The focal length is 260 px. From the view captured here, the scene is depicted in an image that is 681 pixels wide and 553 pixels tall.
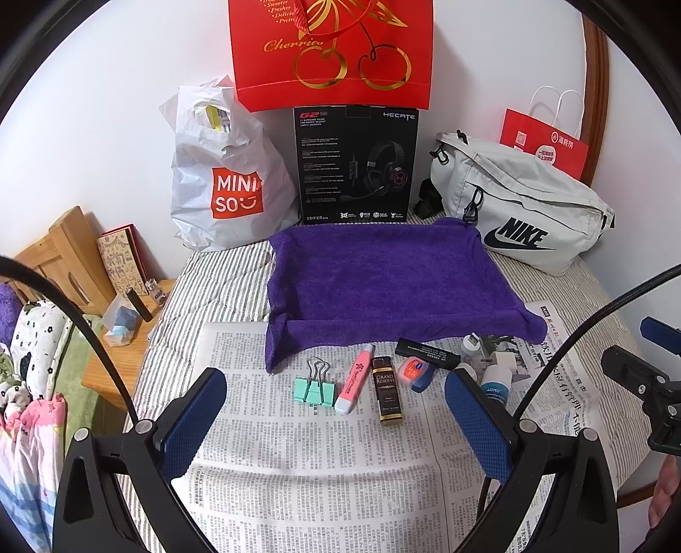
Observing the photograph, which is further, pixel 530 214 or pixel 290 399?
pixel 530 214

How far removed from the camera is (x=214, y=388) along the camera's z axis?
0.306 feet

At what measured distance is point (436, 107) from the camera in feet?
1.338

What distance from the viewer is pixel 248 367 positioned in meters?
0.288

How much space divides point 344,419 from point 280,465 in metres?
0.081

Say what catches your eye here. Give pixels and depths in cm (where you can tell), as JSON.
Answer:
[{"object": "red cherry bag", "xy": [332, 51]}, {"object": "Miniso bag", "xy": [226, 179], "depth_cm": 35.2}, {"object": "pink highlighter", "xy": [353, 381], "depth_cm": 26.5}, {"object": "gold-labelled lighter", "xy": [387, 391], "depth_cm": 25.7}, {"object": "mint binder clip", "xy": [314, 388], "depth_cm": 25.9}, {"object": "newspaper", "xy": [324, 477], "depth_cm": 20.1}]

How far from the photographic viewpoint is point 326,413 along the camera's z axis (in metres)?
0.252

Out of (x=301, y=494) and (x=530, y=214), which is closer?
(x=301, y=494)

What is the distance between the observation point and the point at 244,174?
13.08 inches

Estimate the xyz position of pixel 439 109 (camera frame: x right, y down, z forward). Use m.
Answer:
(0.214, -0.387, 0.410)

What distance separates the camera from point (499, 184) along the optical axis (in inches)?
14.58

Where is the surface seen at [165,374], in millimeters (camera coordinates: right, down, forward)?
(-223, 103, 277)

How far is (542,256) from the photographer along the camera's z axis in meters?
0.375

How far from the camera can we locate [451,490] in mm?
179

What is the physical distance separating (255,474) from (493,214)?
1.656 feet

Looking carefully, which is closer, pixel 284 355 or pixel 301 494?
pixel 301 494

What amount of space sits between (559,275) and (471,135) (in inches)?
14.04

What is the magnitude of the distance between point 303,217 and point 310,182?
0.251ft
